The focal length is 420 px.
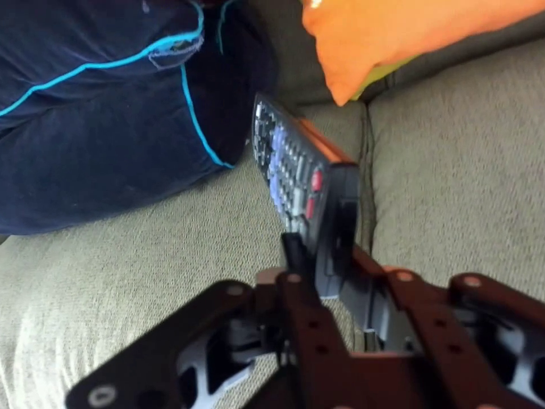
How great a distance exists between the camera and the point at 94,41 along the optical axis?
0.33 metres

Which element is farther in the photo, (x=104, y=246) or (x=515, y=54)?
(x=104, y=246)

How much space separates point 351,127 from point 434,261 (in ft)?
0.78

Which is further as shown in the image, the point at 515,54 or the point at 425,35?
the point at 515,54

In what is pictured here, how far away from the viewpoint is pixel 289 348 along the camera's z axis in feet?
0.31

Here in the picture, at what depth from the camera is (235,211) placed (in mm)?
458

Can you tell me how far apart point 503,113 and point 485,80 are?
54 millimetres

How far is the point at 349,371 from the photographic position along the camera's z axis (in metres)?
0.08

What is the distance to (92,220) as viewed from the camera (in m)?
0.50

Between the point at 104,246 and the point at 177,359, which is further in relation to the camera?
the point at 104,246

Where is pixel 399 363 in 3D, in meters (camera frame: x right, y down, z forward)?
(0.028, 0.036, 0.095)

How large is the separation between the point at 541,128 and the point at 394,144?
0.467 feet

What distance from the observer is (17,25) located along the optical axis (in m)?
0.33

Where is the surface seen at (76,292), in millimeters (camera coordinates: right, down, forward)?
(-230, 103, 475)

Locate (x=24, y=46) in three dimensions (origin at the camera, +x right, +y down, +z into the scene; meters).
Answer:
(-0.212, -0.135, 0.345)

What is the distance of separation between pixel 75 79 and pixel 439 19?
32.0 cm

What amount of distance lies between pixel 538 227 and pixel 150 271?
14.04 inches

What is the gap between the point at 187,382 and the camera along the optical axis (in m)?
0.10

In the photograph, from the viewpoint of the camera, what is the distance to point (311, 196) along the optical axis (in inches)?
5.85

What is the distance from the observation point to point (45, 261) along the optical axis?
0.53 m

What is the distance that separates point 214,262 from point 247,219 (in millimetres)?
59

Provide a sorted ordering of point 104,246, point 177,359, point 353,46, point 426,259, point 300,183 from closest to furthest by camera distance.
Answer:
point 177,359 → point 300,183 → point 426,259 → point 353,46 → point 104,246

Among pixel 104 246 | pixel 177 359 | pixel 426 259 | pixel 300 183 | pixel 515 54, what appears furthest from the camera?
pixel 104 246
